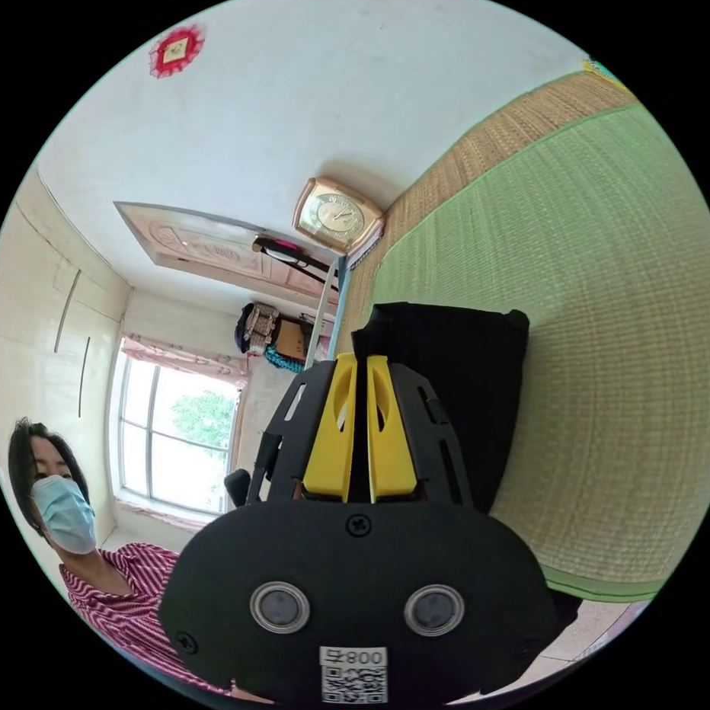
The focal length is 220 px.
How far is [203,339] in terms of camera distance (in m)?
2.73

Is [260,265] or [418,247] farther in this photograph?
[260,265]

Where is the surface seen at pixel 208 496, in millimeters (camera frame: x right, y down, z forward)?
(-2533, 2370, 2684)

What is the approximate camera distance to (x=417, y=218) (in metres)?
0.69

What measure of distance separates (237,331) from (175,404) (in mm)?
1885

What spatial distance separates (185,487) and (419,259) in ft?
14.59

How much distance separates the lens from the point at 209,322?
2758 millimetres

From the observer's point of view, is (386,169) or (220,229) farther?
(220,229)

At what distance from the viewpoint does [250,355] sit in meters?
2.96

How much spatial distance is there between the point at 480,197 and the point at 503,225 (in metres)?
0.14

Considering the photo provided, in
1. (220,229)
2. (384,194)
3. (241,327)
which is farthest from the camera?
(241,327)

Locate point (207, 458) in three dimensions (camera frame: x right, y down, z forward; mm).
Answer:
(-2425, 1665, 2787)

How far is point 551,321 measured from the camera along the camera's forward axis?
0.25 m

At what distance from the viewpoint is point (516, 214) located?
322mm

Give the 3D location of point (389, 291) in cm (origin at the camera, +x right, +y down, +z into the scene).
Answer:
(12.7, -23.5, 76.9)

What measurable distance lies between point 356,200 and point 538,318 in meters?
0.92

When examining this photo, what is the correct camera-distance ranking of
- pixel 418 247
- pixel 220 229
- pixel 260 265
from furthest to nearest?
pixel 260 265 > pixel 220 229 > pixel 418 247

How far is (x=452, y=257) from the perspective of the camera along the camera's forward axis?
497 millimetres

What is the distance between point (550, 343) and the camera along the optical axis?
241mm

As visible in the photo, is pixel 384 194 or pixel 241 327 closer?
pixel 384 194

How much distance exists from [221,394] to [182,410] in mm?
755

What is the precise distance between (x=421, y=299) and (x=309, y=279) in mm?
1501

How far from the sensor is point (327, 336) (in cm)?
254.4
